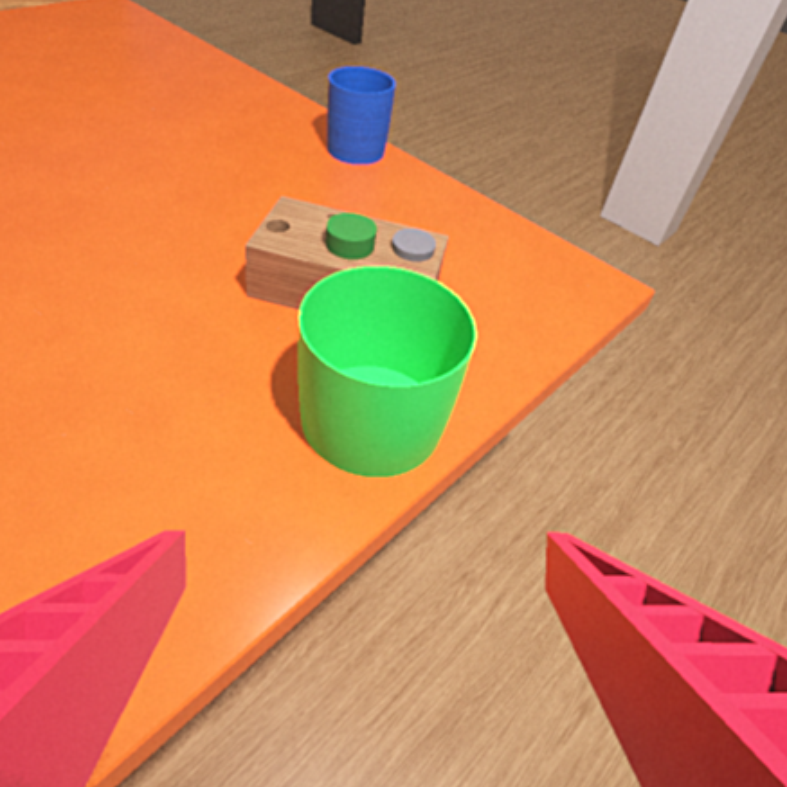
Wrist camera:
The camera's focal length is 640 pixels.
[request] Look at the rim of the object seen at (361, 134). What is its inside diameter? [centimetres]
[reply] 8 cm.
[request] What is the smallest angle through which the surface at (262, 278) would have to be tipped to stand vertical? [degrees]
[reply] 0 degrees.
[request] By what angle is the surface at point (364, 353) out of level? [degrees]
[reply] 85 degrees.
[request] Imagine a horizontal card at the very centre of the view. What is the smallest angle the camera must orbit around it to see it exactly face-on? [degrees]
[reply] 42 degrees.
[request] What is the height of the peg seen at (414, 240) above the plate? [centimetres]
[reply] 1 cm.
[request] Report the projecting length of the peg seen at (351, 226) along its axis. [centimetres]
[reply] 2 cm.
